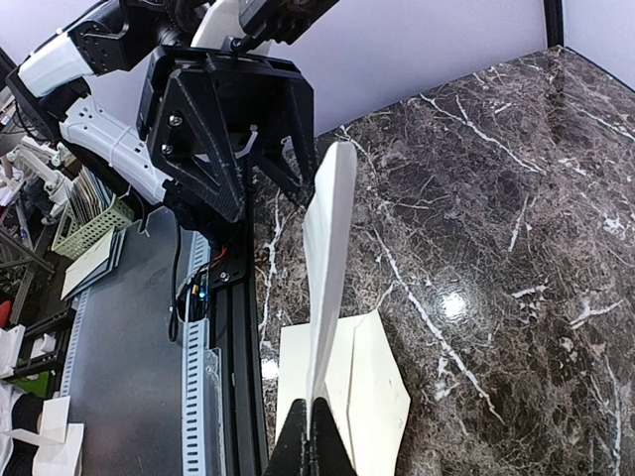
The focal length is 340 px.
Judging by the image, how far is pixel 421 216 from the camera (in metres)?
0.418

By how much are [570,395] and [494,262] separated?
0.167m

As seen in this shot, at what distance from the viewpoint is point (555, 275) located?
11.63 inches

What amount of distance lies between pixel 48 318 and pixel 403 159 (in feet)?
2.833

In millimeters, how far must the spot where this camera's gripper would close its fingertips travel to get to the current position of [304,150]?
133

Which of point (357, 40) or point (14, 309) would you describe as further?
point (14, 309)

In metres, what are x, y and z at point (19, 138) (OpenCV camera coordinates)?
(-0.889, -0.310, 0.753)

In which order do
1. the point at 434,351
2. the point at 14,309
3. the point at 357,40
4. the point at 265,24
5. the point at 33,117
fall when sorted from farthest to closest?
the point at 14,309 → the point at 357,40 → the point at 33,117 → the point at 434,351 → the point at 265,24

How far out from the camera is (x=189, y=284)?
0.527 m

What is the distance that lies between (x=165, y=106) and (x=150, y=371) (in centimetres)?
43.6

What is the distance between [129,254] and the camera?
67.8 cm

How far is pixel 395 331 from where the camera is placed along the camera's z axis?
0.347 m

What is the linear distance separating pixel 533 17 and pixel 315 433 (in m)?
0.799

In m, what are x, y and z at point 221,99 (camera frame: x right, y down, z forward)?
(-0.046, -0.074, 0.168)

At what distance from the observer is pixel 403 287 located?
1.224 ft

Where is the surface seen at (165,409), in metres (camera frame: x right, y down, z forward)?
(-0.199, 0.237, 0.406)

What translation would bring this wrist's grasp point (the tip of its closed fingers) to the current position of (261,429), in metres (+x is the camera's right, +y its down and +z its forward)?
(-0.053, 0.163, 0.246)

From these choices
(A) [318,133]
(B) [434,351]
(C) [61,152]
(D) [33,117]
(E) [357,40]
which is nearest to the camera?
(B) [434,351]

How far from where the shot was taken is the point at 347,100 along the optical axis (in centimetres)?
59.7

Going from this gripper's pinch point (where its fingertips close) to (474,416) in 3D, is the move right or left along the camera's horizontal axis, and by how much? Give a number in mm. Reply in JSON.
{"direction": "right", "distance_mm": 154}

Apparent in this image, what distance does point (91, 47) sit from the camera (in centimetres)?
22.2

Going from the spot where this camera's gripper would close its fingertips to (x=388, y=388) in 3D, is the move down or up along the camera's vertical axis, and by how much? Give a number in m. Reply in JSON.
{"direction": "down", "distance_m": 0.086}

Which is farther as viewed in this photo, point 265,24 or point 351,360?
point 351,360

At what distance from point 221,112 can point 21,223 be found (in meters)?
3.731

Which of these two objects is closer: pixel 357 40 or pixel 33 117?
pixel 33 117

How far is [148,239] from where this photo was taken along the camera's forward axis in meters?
0.672

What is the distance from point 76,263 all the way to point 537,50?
1207 millimetres
